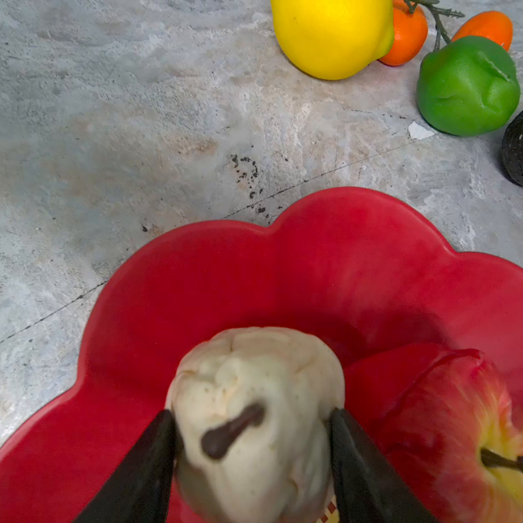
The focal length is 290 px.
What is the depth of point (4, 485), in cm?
8.9
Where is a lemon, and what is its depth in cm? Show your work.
Pixel: (327, 35)
Endpoints: (277, 40), (393, 40)
Span in the image = 393 - 277 = 116 px
Physical span ≈ 7.7 cm
Distance = focal length * physical span / span in the image = 290 * 7.7 / 116 = 19.2 cm
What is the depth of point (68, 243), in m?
0.161
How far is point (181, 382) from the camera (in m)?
0.085
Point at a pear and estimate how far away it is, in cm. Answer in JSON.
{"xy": [255, 375], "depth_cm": 7.7}
